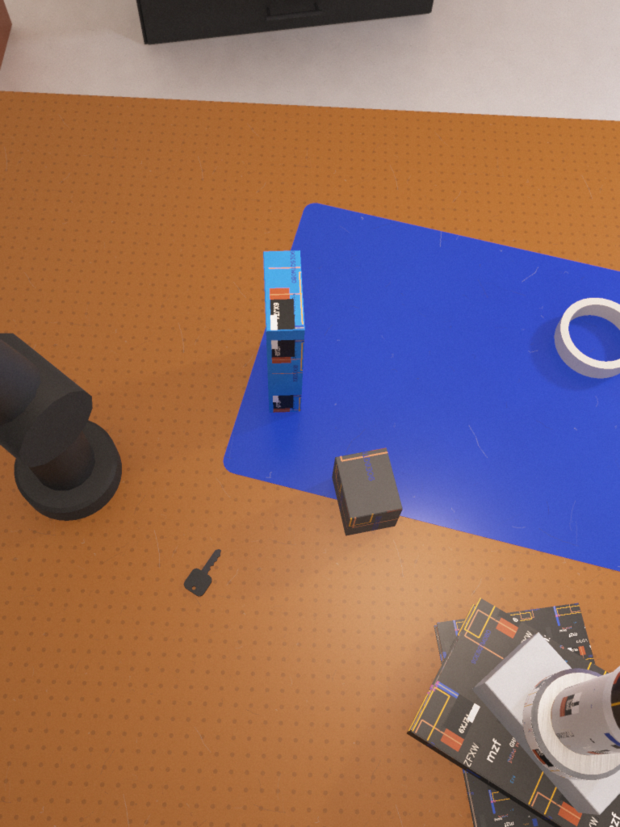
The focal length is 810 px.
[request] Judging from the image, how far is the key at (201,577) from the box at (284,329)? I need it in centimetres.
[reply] 27
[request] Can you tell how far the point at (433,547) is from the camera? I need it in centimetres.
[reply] 85
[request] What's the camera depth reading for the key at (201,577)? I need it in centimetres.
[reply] 83
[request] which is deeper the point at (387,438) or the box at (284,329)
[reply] point at (387,438)
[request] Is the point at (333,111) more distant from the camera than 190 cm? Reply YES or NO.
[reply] NO.
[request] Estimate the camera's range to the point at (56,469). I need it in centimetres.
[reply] 78
